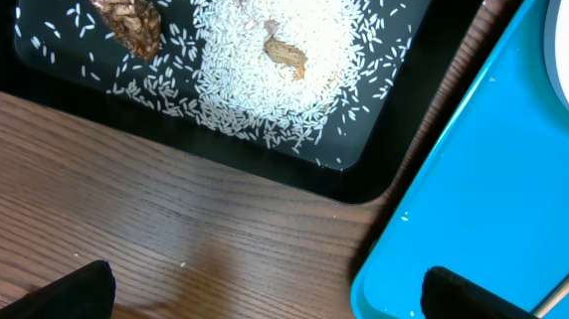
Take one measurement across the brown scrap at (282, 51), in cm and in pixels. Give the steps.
Actual size ≈ 3.1 cm
Edge pixels: (269, 40), (305, 71)
Apparent size = √((305 − 269)² + (71 − 40)²) = 48 px
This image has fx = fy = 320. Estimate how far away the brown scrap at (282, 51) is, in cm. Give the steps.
Depth = focal length × actual size / apparent size = 320 × 3.1 / 48 = 20.7 cm
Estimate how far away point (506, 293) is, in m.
0.284
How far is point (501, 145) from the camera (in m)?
0.240
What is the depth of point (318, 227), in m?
0.259
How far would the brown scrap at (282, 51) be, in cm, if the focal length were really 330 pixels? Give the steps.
Depth = focal length × actual size / apparent size = 330 × 3.1 / 48 = 21.3 cm
